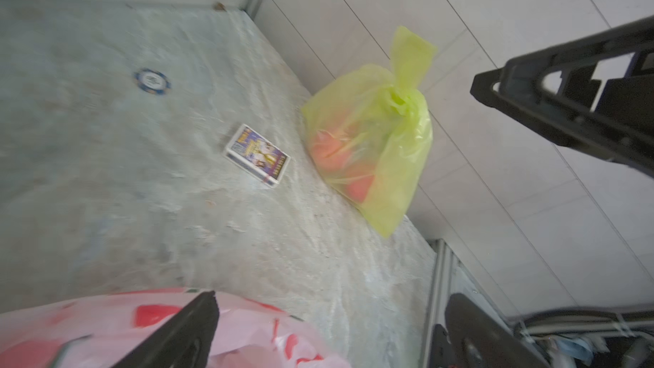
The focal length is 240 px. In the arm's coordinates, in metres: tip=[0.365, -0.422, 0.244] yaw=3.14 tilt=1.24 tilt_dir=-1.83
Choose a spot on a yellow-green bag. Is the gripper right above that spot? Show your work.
Yellow-green bag: at (371, 147)
Spot straight below the gripper: (199, 343)
Offset right in the image ≈ 0.165 m
Offset up in the image ≈ 0.254 m
Image right, in the arm's axes = (cos(yaw), sin(yaw)) = (cos(3.14), sin(3.14)) = (-1.000, 0.002)
Image up, in the arm's axes = (-sin(yaw), cos(yaw)) = (-0.002, -1.000)
Move = offset right × image right + offset up × image up = 0.165 × (-1.000, 0.002) + 0.254 × (-0.002, -1.000) = (-0.166, -0.254) m
Goal = tip + move = (0.365, -0.422) + (-0.166, -0.254) = (0.199, -0.676) m
Distance to move = √((-0.166)² + (-0.254)²) = 0.303 m
Lined up (within 0.02 m)? 0.303 ≥ 0.02, so no
